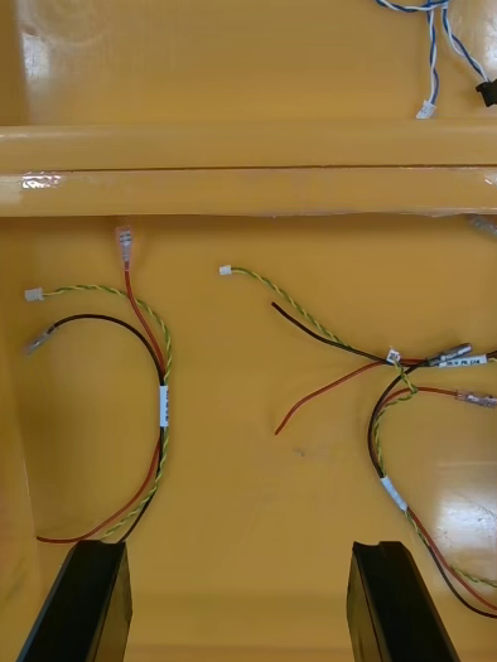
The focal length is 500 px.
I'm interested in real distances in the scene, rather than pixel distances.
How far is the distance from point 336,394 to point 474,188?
0.415ft

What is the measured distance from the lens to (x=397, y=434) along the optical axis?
0.266 metres

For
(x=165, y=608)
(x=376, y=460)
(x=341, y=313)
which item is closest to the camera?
(x=341, y=313)

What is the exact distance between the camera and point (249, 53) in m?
0.214

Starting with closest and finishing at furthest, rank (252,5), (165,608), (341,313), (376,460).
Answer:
1. (252,5)
2. (341,313)
3. (376,460)
4. (165,608)

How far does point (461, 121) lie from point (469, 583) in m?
0.260

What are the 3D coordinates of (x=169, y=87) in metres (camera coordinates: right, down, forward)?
(-0.035, -0.109, 0.218)

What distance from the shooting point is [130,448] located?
272mm

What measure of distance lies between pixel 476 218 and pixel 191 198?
5.56 inches

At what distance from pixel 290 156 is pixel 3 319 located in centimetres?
16.9

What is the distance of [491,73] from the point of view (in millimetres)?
215

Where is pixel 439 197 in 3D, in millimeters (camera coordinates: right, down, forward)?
(66, -46, 171)

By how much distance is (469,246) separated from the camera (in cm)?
23.8

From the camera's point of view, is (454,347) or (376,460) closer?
(454,347)

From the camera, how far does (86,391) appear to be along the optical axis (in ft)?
0.859

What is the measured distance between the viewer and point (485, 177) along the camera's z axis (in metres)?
0.169

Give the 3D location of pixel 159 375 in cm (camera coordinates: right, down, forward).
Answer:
(-4.6, 2.3, 25.7)

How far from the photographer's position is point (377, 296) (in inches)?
9.66

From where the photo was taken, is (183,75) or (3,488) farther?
(3,488)

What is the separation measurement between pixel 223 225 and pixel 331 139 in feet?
0.267

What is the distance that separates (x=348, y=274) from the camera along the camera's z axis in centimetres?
24.3

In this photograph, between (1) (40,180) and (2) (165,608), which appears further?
(2) (165,608)

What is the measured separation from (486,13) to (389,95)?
5.1 cm
